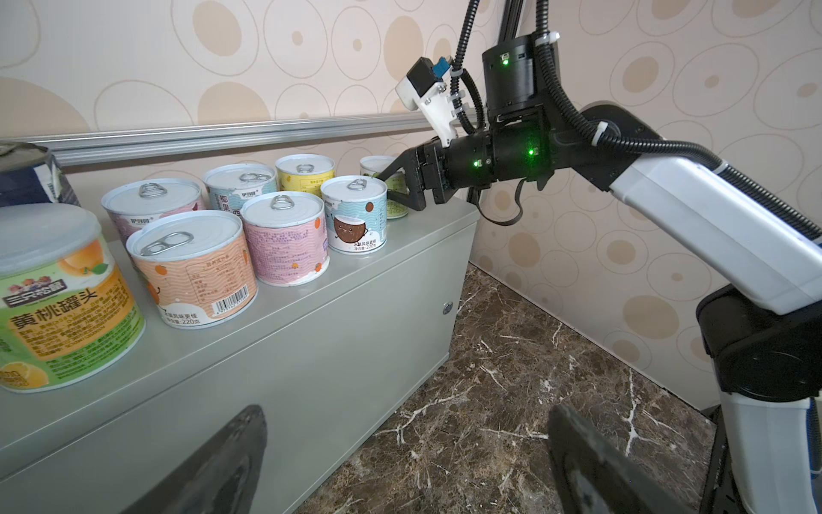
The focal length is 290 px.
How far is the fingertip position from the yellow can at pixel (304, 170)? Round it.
0.34 metres.
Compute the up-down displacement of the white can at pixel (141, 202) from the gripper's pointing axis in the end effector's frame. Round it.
0.01 metres up.
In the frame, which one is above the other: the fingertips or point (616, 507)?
The fingertips.
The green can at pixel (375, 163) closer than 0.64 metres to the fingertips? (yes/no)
Yes.
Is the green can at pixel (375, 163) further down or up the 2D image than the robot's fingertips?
Up.
